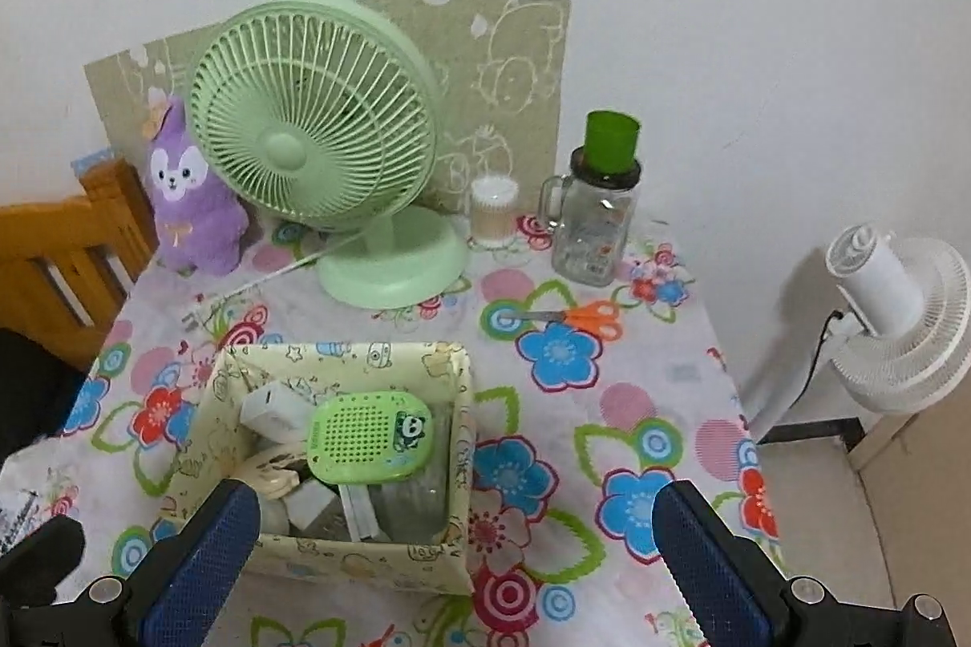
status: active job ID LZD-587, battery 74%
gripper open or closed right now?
The gripper is open, with its two fingers spread wide apart.

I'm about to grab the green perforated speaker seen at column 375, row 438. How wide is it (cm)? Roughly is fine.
Roughly 9 cm.

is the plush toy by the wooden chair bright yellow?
No, the plush toy is purple with a white face.

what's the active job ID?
LZD-587

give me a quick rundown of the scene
A table with a floral cloth holds a green fan, a purple plush, a glass jar with a handle, orange-handled scissors and a patterned box of small items. A white fan stands off to the right of the table, and part of a wooden chair shows on the left. The gripper's fingers are at the bottom of the view.

